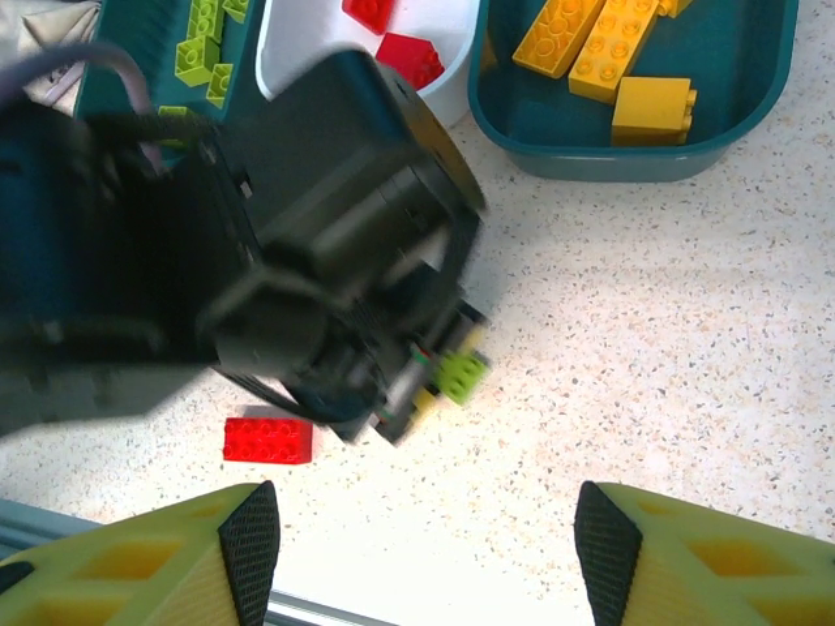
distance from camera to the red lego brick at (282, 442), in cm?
It's about 35.9 centimetres away.
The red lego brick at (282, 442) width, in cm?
It's about 3.0 centimetres across.
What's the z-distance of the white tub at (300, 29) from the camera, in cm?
About 39.8 centimetres from the camera.
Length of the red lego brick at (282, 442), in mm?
It's 65 millimetres long.
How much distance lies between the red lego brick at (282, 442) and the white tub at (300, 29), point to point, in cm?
Around 31.7 centimetres.
